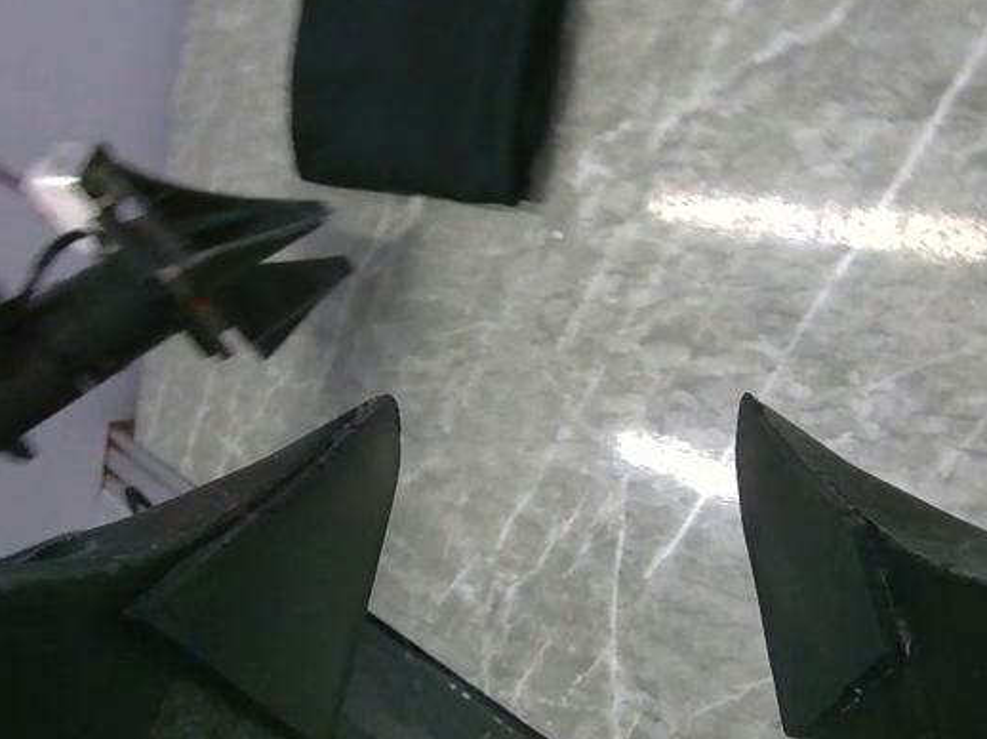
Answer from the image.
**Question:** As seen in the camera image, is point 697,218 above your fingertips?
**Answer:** Yes.

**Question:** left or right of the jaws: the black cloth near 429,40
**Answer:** Left, I think.

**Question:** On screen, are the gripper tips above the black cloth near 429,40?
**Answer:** No.

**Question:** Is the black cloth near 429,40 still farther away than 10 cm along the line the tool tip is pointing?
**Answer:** yes

